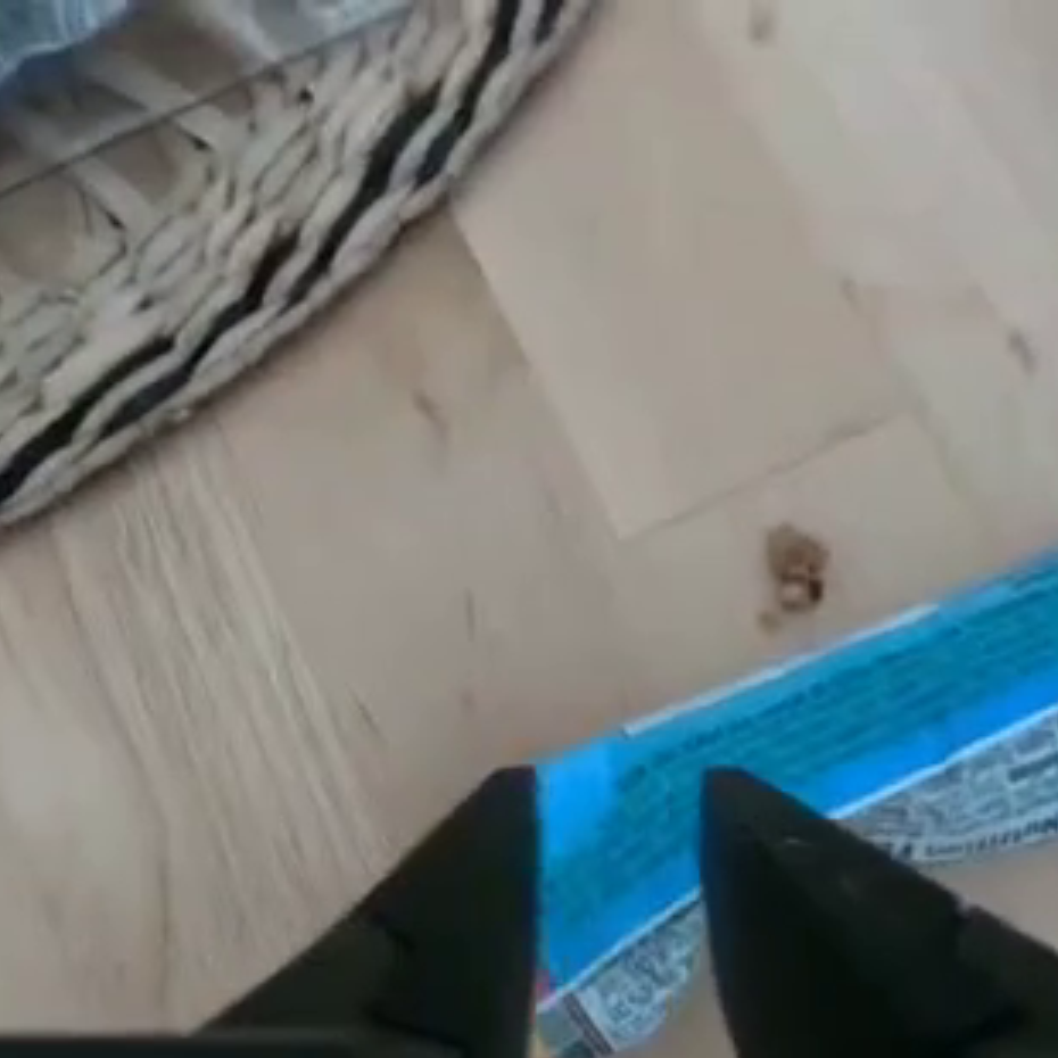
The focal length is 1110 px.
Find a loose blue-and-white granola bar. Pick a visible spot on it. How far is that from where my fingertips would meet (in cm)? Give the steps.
Where the fingertips would meet: at (621, 807), depth ≈ 10.9 cm
Loose blue-and-white granola bar: at (1022, 738), depth ≈ 12.2 cm
Forward = object depth − fingertip depth = 12.2 − 10.9 = 1.3 cm
Right of the fingertips ≈ 4.6 cm
Down from the fingertips ≈ -0.5 cm
Straight-line distance = √(forward² + right² + down²) = √(1.3² + 4.6² + (-0.5)²) = 4.8 cm
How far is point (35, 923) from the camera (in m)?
0.144
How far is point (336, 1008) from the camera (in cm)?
6.0
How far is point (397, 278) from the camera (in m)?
0.155
